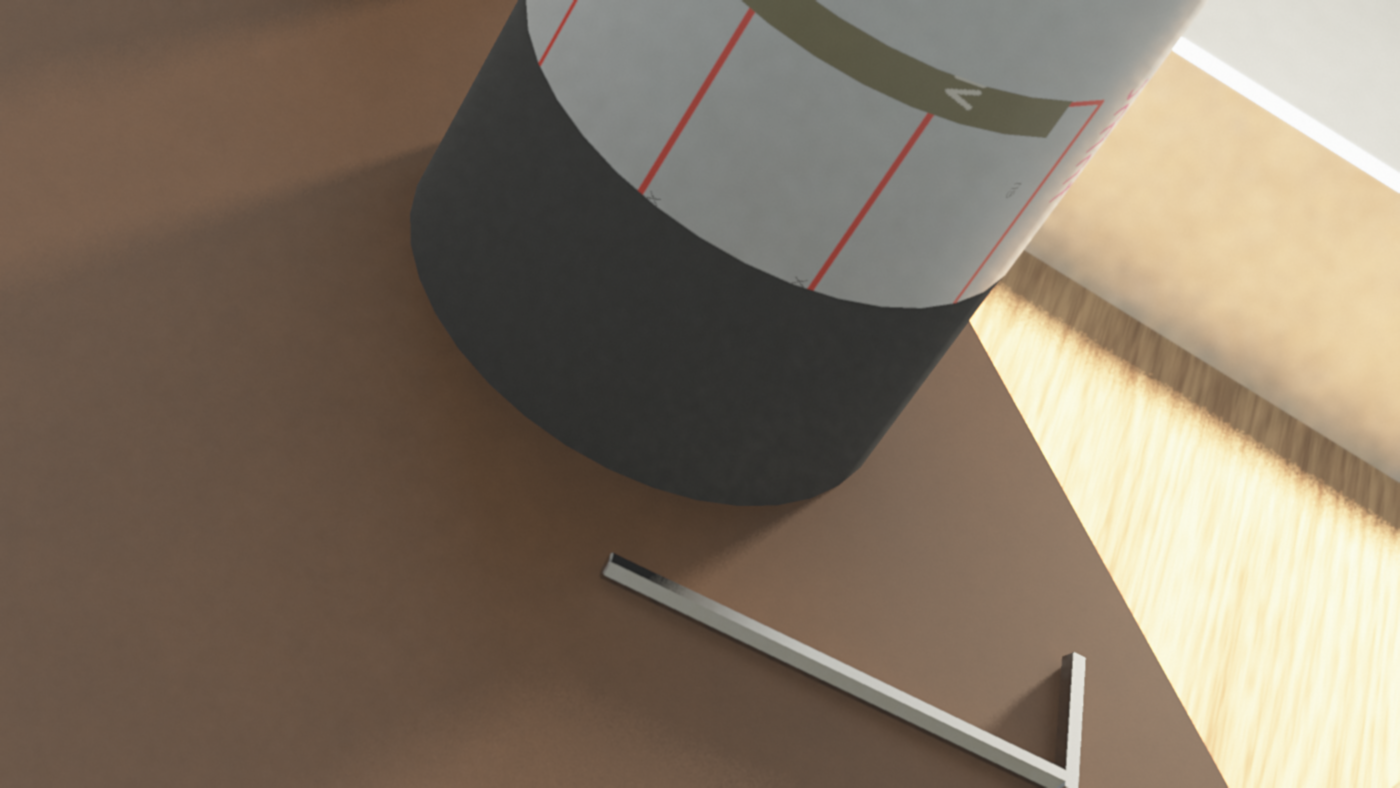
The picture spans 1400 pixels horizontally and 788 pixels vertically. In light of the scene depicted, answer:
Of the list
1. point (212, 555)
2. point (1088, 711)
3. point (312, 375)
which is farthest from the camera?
point (1088, 711)

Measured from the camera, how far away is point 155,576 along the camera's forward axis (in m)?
0.321

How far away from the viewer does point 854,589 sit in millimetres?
378

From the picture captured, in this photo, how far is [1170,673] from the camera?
1439mm

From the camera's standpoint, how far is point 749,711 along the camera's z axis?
35.2 cm

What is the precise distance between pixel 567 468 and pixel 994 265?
62mm

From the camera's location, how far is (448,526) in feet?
1.146

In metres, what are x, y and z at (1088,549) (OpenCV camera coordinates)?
(0.057, 0.023, 0.409)

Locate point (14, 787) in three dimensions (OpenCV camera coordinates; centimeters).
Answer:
(-7.2, 4.1, 29.2)

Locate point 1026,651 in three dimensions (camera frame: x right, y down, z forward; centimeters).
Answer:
(4.5, 3.6, 38.6)

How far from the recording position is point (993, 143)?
337 mm

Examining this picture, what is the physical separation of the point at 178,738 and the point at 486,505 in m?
0.062

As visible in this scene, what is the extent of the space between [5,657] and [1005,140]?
13.2 cm

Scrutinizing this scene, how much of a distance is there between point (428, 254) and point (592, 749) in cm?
8.0

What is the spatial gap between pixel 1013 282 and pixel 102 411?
1.318m

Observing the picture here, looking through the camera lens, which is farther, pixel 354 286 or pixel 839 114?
pixel 354 286

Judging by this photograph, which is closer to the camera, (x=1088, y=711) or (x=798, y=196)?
(x=798, y=196)

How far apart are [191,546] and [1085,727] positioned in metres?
0.128

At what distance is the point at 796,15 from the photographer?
0.326m

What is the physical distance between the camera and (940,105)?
33.1 cm

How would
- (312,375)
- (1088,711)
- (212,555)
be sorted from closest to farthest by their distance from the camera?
1. (212,555)
2. (312,375)
3. (1088,711)

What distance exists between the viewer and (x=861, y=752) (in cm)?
35.6

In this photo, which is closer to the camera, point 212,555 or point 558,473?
point 212,555
